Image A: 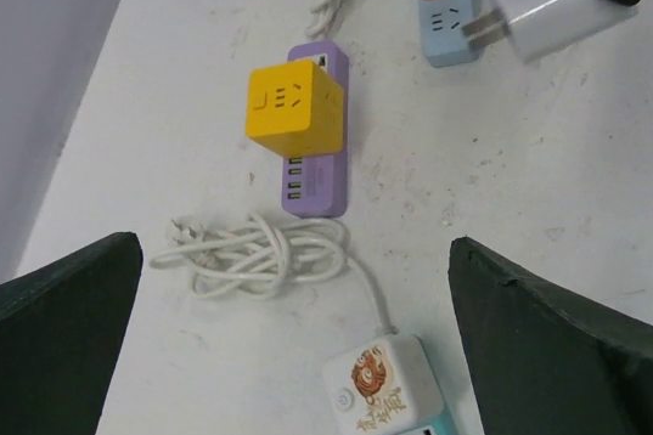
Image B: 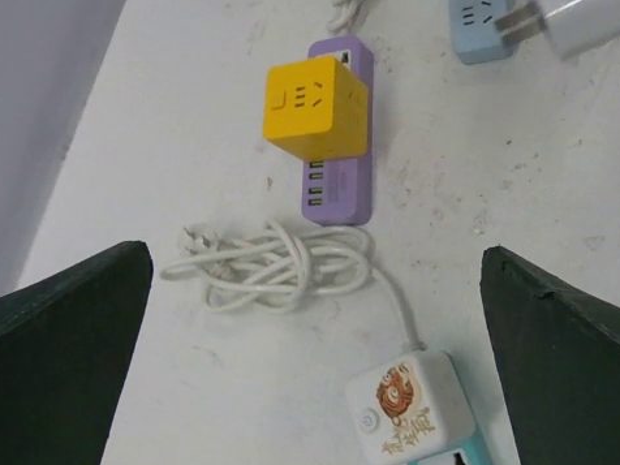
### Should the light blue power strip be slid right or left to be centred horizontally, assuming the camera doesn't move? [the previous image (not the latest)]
left

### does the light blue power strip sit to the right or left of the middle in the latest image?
right

